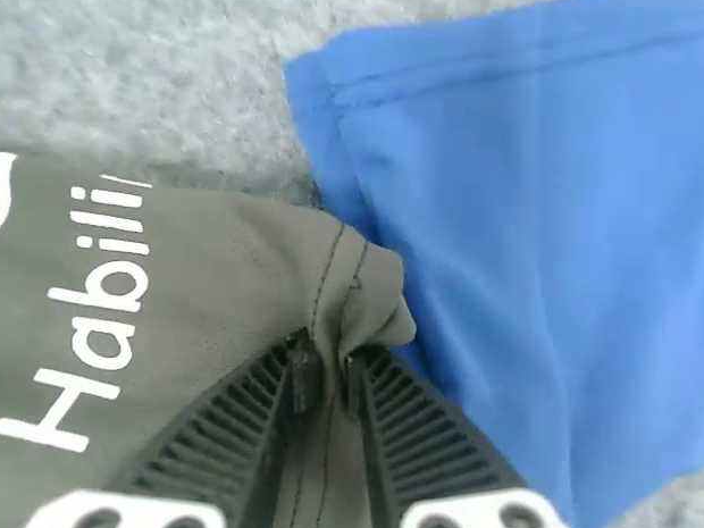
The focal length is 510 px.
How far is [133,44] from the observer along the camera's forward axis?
0.155 meters

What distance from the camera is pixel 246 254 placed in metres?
0.133

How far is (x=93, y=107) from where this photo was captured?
15.1 centimetres

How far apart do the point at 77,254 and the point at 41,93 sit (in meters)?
0.052

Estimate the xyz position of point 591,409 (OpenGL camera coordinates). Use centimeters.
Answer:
(7.8, -4.8, -16.7)

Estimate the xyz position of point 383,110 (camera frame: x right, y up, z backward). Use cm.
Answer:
(1.0, 4.8, -15.9)

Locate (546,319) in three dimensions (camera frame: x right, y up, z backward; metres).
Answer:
(0.061, -0.018, -0.160)

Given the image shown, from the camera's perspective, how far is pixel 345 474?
0.132 metres

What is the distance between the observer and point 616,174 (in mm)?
176

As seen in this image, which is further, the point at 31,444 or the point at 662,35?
the point at 662,35

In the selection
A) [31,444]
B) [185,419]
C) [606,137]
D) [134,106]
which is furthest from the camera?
[606,137]

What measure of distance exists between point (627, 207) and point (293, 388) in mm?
133

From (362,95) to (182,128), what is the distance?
0.183ft

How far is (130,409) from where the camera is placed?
5.15 inches

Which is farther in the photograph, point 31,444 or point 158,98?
point 158,98

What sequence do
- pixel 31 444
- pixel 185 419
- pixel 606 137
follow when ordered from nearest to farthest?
pixel 185 419
pixel 31 444
pixel 606 137

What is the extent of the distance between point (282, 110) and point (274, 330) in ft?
0.241

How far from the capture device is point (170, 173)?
155mm

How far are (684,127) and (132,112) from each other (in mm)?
189

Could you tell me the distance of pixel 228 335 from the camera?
0.135m

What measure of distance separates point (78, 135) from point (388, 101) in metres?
0.092

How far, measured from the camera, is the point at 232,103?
161mm

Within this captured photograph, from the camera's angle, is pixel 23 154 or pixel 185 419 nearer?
pixel 185 419
